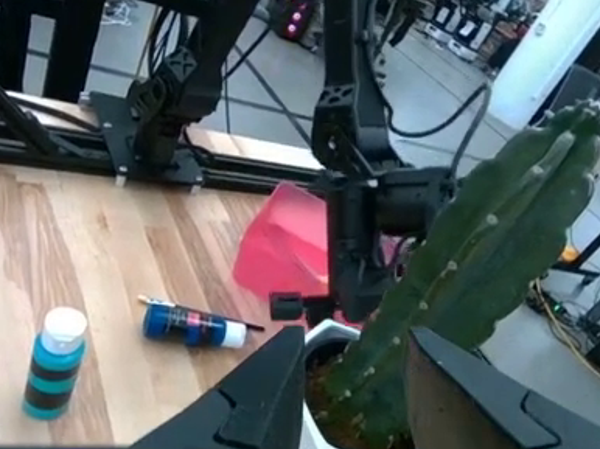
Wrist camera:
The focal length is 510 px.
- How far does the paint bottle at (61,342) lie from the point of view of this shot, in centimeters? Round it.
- It's 35 centimeters away.
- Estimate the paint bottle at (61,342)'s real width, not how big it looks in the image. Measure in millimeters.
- 33 millimeters
